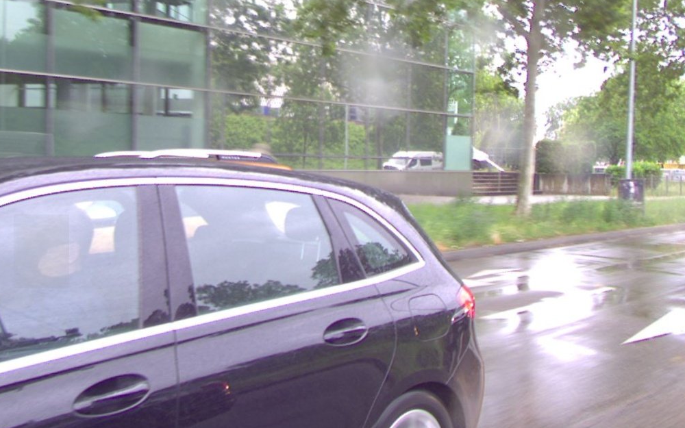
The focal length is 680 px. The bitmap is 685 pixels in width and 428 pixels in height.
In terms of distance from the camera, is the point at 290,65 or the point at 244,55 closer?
the point at 244,55

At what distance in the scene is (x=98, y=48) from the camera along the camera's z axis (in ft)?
93.0

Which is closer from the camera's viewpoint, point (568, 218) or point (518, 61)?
point (568, 218)

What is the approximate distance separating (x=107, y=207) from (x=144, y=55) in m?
31.0

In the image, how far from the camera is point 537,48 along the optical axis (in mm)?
17518

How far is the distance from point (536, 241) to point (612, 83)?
15622 mm

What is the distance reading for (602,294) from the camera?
8788 millimetres

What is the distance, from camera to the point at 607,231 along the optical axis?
1674 centimetres

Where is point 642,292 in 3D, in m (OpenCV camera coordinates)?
(3.71, 0.92, 9.03)

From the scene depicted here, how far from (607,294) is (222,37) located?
73.5 ft

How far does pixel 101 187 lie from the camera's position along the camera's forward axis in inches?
78.3

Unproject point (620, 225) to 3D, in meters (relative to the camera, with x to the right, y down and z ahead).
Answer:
(6.75, 0.24, 17.57)

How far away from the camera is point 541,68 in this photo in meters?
21.1

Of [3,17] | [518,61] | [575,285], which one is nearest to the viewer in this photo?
[575,285]

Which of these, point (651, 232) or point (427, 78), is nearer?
point (651, 232)

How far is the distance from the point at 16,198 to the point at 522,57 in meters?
21.3

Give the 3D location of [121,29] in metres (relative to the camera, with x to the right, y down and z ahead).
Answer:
(-9.15, -7.32, 26.93)

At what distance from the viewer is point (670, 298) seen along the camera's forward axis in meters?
8.60

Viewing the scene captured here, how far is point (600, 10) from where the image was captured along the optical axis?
16.8 m

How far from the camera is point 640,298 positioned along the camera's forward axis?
8724 mm

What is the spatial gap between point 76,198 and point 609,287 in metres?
8.43

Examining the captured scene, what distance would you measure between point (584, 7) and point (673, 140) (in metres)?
48.0

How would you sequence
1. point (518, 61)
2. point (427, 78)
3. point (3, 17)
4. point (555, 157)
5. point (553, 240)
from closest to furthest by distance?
1. point (553, 240)
2. point (3, 17)
3. point (518, 61)
4. point (555, 157)
5. point (427, 78)
